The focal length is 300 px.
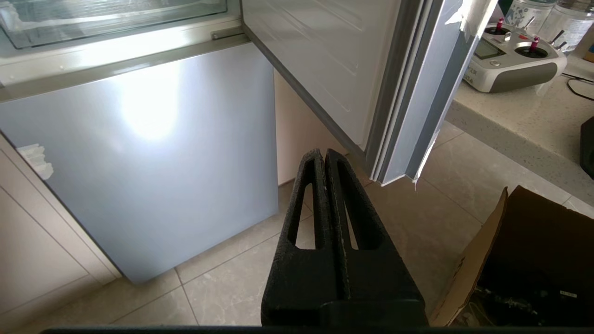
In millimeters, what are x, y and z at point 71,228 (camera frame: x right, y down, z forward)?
(-667, 179, 885)

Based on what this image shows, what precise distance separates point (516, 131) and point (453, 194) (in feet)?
3.493

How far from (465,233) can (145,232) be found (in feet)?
4.032

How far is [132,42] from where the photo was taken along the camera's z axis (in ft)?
2.192

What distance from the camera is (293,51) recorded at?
1.823 feet

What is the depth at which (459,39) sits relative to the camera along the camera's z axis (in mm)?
294

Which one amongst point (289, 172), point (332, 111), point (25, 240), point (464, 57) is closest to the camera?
point (464, 57)

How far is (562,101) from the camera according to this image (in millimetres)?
483

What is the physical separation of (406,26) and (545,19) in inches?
19.57

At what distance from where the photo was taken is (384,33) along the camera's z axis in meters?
0.324

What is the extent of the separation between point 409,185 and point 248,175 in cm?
80.4

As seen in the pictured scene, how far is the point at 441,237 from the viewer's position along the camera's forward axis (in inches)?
49.15

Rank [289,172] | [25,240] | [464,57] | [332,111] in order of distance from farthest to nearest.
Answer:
[289,172] > [25,240] > [332,111] > [464,57]

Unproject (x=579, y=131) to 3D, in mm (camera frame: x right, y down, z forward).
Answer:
(409, -53, 433)

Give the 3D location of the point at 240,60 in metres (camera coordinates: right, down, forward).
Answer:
(-0.147, -0.276, 0.772)

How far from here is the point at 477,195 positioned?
1.392 m

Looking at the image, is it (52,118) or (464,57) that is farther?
(52,118)

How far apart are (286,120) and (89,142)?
2.059ft

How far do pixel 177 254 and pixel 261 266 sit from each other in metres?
0.306

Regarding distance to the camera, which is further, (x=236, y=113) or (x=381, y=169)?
(x=236, y=113)

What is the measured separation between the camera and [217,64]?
29.30 inches

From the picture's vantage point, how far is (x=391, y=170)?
0.397 m

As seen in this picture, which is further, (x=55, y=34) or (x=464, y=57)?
(x=55, y=34)
